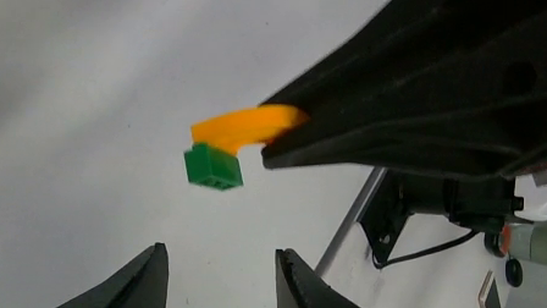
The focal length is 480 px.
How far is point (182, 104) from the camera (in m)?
0.339
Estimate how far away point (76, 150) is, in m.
0.283
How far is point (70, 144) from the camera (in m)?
0.279
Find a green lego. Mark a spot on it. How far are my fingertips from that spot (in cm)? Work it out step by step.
Where the fingertips would meet: pixel (219, 255), depth ≈ 14.9 cm
Green lego: pixel (211, 168), depth ≈ 13.6 cm
Ahead = object depth − fingertip depth = 13.6 − 14.9 = -1.3 cm
Right of the fingertips ≈ -0.2 cm
Down from the fingertips ≈ -2.6 cm
Distance = √(ahead² + right² + down²) = √((-1.3)² + (-0.2)² + (-2.6)²) = 2.9 cm
